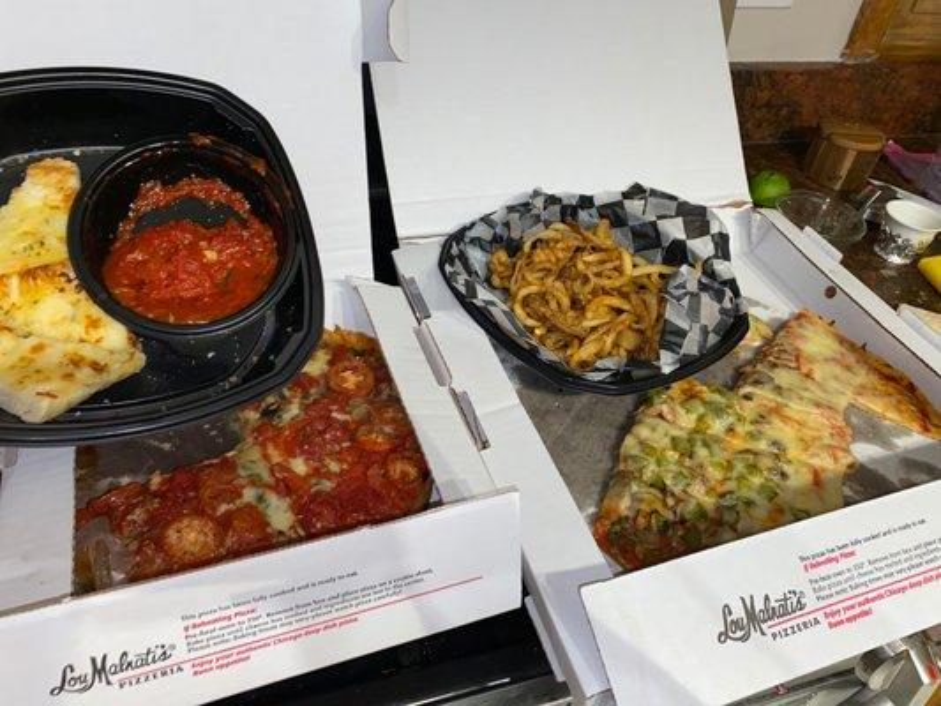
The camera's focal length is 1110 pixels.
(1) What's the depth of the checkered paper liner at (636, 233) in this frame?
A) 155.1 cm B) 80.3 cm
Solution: B
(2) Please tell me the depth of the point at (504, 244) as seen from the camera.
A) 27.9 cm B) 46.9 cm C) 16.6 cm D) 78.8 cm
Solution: D
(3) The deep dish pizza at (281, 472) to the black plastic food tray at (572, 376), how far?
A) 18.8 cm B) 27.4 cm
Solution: A
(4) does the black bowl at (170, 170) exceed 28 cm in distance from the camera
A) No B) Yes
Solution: B
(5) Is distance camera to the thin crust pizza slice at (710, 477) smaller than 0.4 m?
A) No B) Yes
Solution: A
